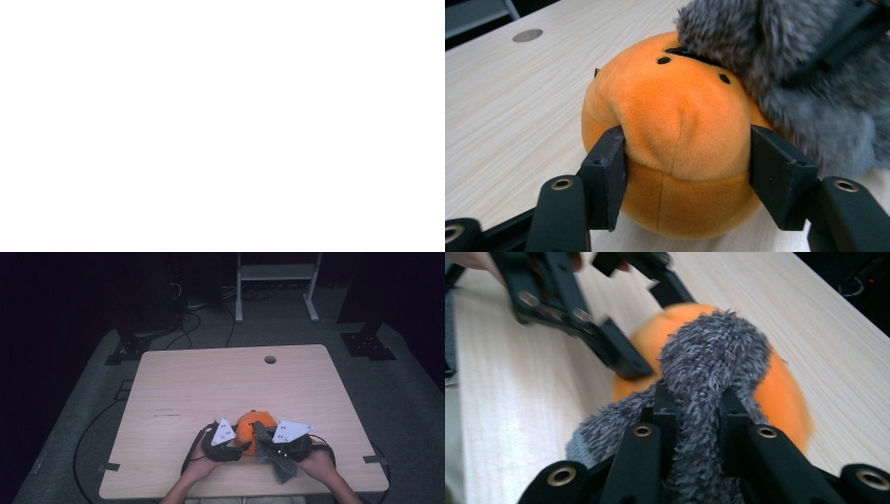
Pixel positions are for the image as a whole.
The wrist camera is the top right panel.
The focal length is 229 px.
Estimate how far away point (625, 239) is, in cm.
15.5
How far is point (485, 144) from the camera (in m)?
0.224
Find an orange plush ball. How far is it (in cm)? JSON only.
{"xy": [675, 142], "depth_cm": 7.9}
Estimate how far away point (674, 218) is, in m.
0.086
